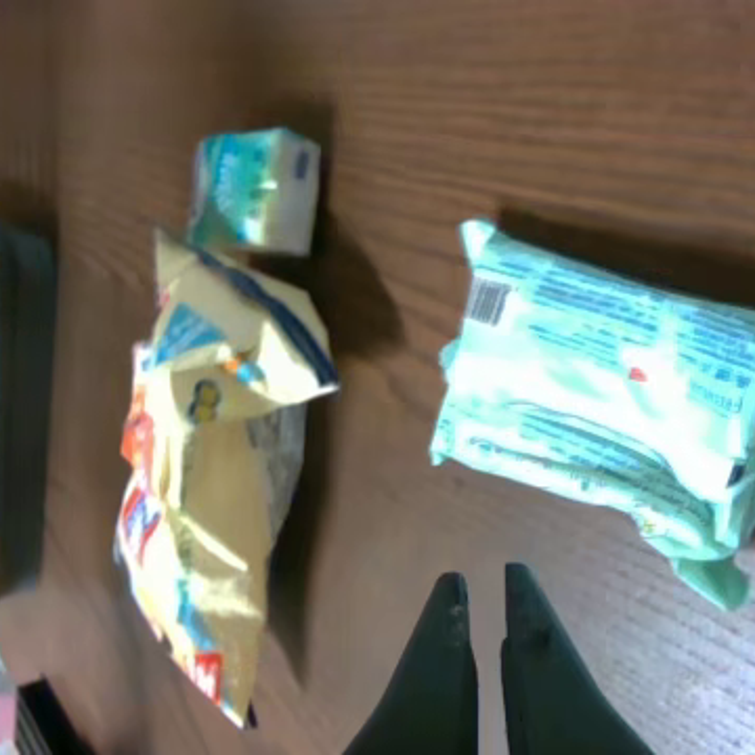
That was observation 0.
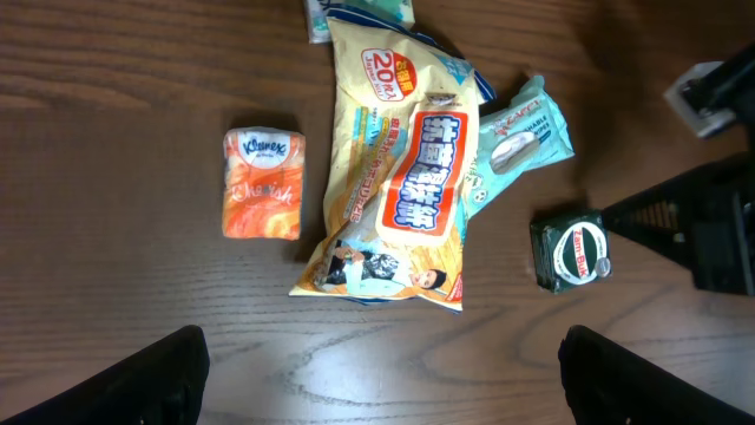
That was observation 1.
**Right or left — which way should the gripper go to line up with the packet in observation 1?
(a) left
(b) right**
a

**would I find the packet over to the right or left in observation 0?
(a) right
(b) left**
a

